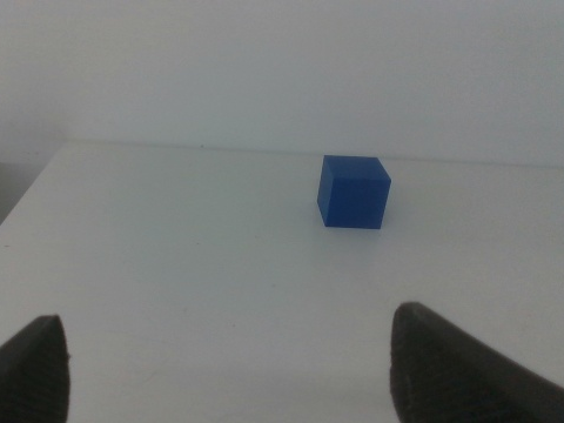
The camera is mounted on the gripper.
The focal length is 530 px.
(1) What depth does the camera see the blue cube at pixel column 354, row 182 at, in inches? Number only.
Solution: 18
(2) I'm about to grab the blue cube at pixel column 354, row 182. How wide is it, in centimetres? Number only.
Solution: 6
